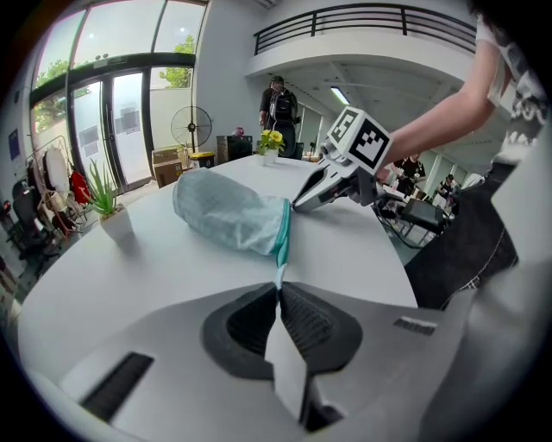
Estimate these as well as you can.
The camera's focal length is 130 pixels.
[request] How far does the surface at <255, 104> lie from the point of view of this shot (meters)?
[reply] Around 2.570 m.
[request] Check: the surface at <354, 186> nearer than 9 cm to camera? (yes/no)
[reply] no
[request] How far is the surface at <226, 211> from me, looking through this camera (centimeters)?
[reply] Estimated at 17.2 cm.
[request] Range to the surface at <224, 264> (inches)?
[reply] The surface at <224, 264> sits about 5.6 in away.
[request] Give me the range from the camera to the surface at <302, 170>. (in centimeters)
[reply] About 55.4 cm from the camera.
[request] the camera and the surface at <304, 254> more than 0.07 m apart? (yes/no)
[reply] yes
